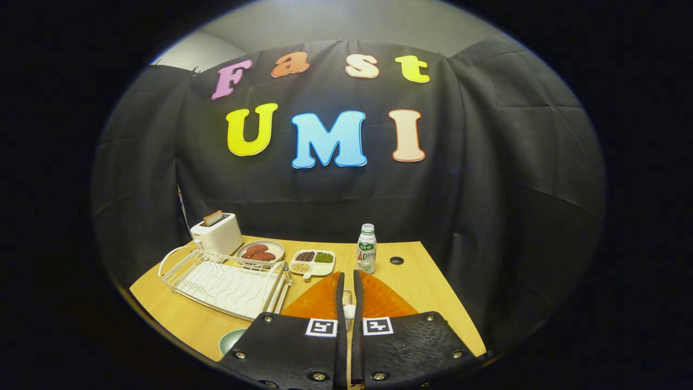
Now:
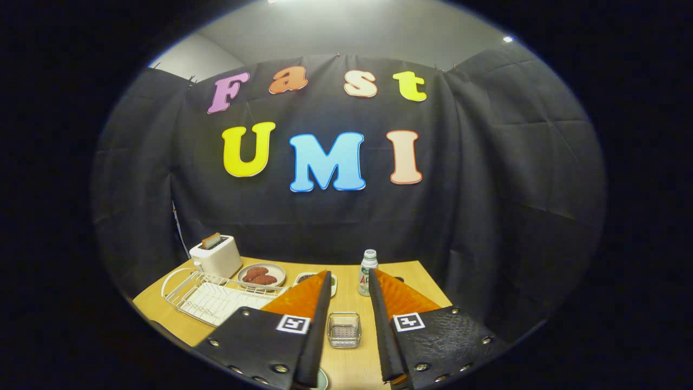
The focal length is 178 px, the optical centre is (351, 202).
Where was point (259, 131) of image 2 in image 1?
[262, 112]
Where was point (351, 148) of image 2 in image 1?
[353, 126]
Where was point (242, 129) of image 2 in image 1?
[246, 111]
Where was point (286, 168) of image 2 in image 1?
[288, 146]
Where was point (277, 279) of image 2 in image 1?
[275, 256]
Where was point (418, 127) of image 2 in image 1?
[421, 107]
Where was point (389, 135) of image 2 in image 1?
[391, 114]
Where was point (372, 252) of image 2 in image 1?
[370, 226]
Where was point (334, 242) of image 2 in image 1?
[335, 220]
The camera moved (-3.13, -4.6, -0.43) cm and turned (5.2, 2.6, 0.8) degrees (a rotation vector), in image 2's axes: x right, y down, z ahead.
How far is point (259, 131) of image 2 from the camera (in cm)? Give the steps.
Match in image 1: (262, 112)
Lens distortion: too large to triangulate
Depth by eye ≈ 72.4 cm
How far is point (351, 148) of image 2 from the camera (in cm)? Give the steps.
Match in image 1: (353, 126)
Lens distortion: too large to triangulate
Depth by eye ≈ 77.9 cm
